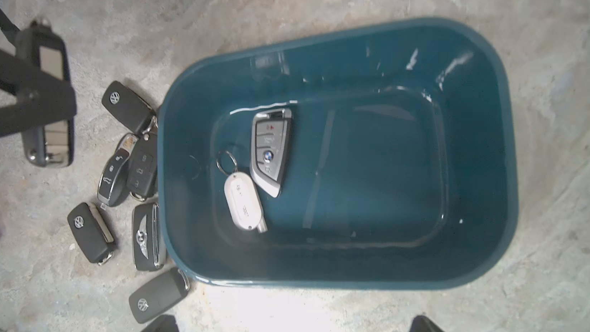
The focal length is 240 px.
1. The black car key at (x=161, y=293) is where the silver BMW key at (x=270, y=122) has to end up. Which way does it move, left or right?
left
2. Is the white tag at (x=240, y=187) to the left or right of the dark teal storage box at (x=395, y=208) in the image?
left
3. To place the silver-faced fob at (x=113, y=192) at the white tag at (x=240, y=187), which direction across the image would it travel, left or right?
right
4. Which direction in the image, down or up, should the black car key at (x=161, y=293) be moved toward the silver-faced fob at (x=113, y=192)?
up
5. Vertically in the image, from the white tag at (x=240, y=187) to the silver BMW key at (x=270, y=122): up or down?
up
